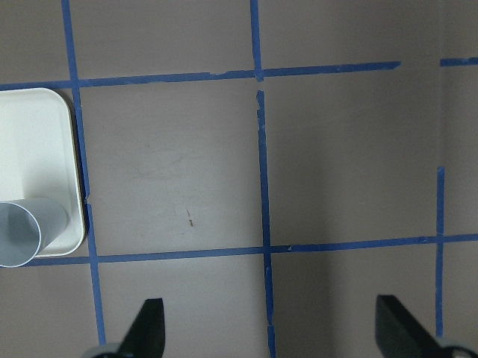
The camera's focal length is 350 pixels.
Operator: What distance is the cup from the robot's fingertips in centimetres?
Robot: It's 42.0 cm.
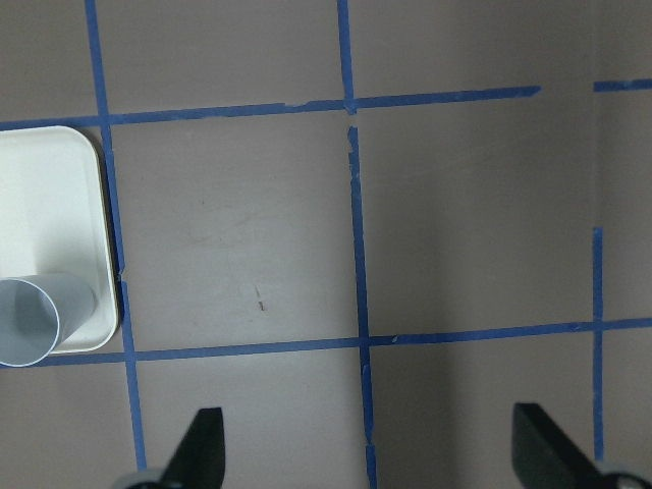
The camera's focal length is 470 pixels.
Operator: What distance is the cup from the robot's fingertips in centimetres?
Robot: It's 41.4 cm.
